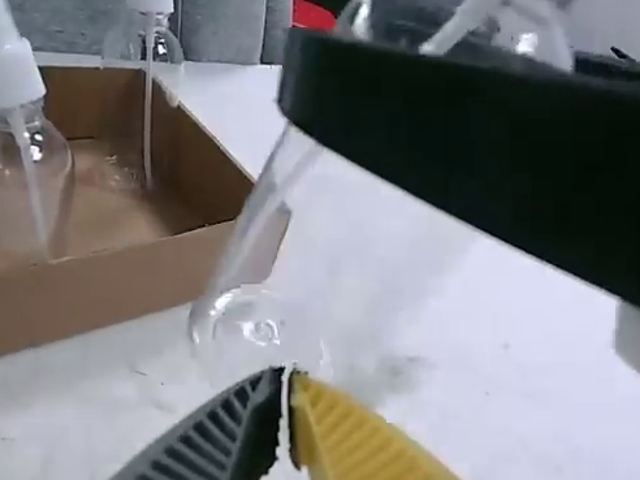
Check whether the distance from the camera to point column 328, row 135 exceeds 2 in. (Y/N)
Y
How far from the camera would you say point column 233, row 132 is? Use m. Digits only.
0.464
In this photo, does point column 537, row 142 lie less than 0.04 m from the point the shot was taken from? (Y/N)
N
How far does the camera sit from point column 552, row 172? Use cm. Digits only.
7.3
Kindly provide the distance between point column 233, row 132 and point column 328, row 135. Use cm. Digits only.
39.1
